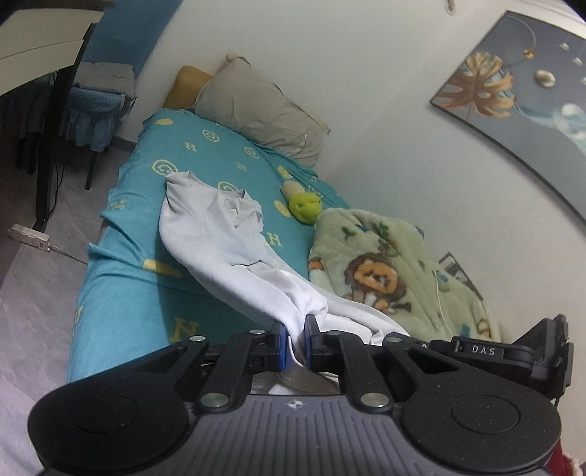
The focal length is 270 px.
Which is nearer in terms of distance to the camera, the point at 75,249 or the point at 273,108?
the point at 75,249

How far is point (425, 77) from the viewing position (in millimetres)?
1256

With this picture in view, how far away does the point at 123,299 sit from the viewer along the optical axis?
357 mm

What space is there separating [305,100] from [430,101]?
2.307ft

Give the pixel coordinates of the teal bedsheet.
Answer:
[120,293]

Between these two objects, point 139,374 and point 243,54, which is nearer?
point 139,374

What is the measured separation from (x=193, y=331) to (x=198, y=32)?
4.327 feet

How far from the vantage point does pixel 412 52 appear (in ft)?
4.012

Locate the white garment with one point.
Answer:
(234, 253)

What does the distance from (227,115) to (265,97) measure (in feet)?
0.653

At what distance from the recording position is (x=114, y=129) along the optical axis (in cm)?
81.8

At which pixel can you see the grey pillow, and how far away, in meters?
(256, 110), 1.113 meters

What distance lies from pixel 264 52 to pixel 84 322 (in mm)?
1364

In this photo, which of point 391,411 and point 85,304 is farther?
point 85,304

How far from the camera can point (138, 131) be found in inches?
46.08

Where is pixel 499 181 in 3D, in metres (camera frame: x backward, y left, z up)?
(-0.892, -0.862, 0.316)

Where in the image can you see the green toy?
(306, 207)

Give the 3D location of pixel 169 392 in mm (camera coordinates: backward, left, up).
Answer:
(-61, 34, -36)

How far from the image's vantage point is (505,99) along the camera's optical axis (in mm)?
846

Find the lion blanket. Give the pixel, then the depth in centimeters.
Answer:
(384,263), 69.8 centimeters

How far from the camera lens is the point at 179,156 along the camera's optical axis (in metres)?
0.735

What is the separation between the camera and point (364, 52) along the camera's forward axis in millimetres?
1191
